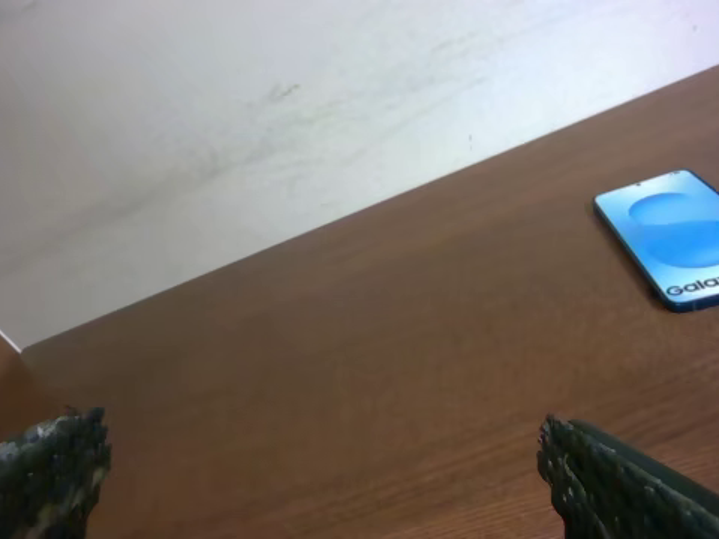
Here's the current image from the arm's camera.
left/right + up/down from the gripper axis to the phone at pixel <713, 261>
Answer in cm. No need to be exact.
It's 25 centimeters right and 6 centimeters down in the gripper's frame.
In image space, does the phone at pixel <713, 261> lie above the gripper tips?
Yes.
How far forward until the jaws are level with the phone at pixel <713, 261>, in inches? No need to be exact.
8 inches more.
